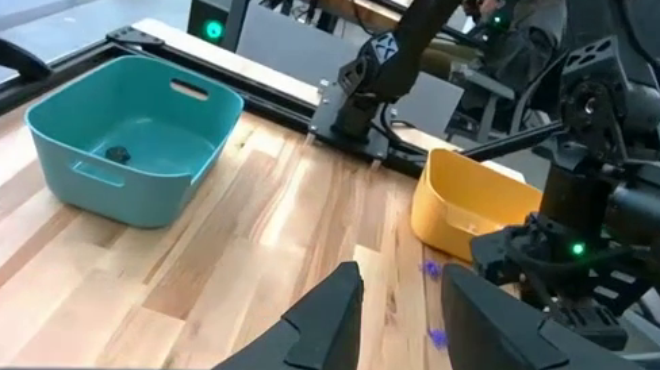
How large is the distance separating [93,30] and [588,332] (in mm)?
2978

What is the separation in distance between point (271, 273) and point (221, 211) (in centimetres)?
9.9

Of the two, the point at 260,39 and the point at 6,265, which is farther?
the point at 260,39

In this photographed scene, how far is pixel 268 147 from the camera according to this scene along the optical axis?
2.063 ft

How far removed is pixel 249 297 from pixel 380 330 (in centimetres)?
13.3

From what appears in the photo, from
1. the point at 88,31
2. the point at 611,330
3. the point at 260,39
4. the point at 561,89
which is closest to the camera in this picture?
the point at 611,330

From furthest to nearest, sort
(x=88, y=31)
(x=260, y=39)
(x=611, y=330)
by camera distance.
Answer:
(x=88, y=31) > (x=260, y=39) > (x=611, y=330)

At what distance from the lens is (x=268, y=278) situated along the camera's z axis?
0.440 m

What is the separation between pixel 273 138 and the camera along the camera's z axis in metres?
0.654

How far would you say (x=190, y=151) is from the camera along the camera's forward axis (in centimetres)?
55.2

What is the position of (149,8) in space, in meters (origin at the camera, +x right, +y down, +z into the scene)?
(-1.237, -1.213, 3.191)

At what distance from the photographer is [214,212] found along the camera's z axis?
19.34 inches

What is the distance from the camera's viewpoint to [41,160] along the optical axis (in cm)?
39.8

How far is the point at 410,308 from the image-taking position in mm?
467

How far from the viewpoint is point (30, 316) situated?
1.110 feet

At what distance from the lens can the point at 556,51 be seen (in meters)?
1.770

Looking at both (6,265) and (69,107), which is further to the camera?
(69,107)

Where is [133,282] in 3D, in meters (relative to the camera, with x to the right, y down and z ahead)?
(-0.170, 0.085, 0.389)

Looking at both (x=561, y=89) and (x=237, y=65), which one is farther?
(x=237, y=65)

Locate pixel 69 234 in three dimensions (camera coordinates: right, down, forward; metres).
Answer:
(-0.232, 0.045, 0.408)

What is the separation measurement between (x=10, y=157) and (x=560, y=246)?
0.531 m

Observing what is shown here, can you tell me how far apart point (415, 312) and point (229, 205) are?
0.788ft

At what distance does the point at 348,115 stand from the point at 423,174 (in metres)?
0.166
